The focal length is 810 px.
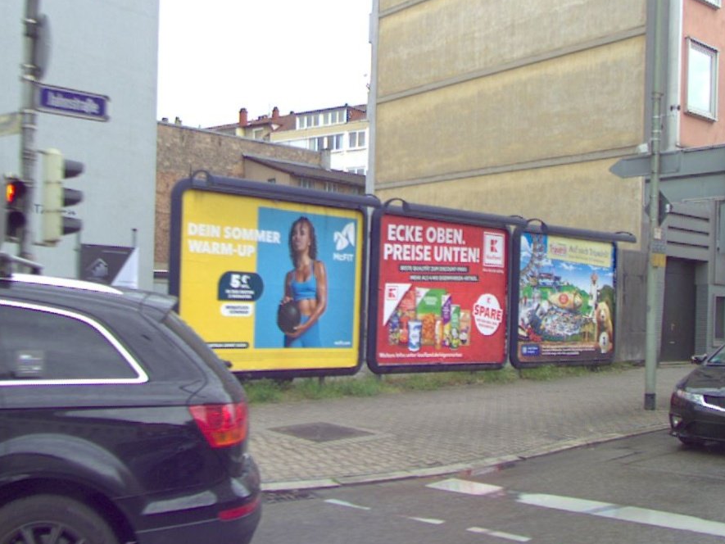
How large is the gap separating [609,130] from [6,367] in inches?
834

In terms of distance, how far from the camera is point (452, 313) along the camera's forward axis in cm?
1531

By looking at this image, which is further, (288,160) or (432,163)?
(288,160)

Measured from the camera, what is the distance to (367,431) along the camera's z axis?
32.8 ft

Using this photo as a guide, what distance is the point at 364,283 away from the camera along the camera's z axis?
13.8 m

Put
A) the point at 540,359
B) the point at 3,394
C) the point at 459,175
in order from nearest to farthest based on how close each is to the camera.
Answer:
the point at 3,394 → the point at 540,359 → the point at 459,175

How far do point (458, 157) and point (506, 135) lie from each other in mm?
1758

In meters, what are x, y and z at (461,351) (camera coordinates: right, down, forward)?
(1.82, 1.45, 15.48)

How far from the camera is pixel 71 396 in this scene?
11.6 feet

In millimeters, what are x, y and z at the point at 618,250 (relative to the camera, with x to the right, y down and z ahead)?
(5696, -457, 19131)

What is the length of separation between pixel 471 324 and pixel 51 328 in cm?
1241

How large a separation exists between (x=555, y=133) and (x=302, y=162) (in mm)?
38818

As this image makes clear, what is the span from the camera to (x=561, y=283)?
17635 mm

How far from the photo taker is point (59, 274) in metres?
4.61

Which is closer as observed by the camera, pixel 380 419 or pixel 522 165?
pixel 380 419

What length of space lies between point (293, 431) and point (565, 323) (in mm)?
9542

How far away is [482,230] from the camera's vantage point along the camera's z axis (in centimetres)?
1591

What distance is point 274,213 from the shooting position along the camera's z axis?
41.1 feet

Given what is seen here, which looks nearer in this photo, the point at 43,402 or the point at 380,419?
the point at 43,402

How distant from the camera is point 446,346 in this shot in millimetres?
15215

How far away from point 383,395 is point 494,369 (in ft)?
11.8

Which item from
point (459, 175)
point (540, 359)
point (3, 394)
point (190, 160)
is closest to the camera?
point (3, 394)

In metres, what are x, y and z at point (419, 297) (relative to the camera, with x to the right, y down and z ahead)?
(0.99, 0.44, 14.71)
